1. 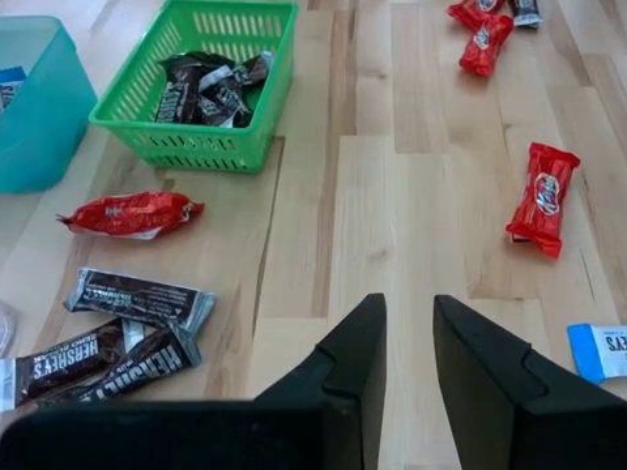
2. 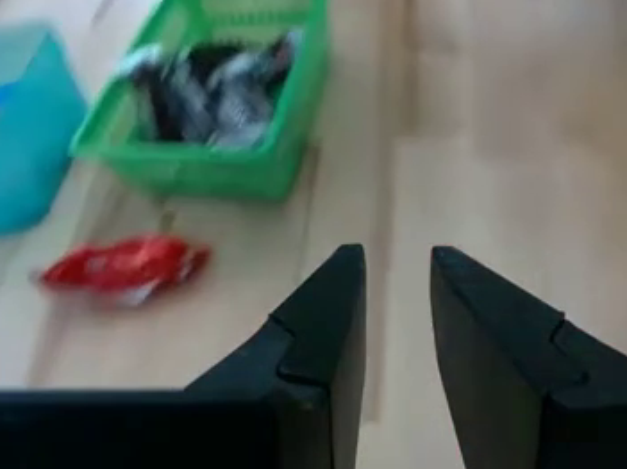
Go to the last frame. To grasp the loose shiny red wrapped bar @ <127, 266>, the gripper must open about 0.032 meters.
